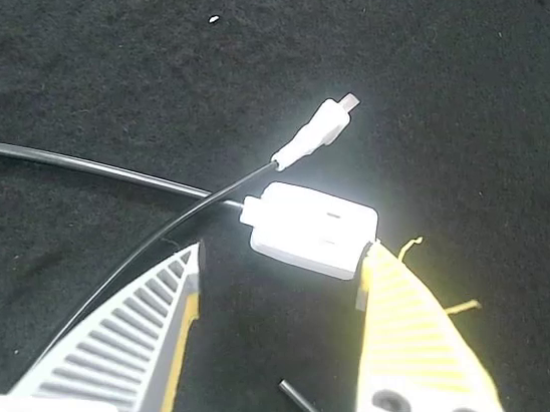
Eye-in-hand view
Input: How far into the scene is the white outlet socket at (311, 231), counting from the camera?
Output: Approximately 19 cm
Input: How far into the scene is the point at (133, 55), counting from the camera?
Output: Approximately 20 cm
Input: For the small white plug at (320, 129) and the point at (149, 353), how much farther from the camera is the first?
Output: Approximately 11 cm
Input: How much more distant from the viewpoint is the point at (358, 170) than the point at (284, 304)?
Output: Approximately 3 cm
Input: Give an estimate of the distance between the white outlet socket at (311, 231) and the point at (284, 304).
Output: Approximately 3 cm
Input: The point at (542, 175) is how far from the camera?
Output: Approximately 27 cm
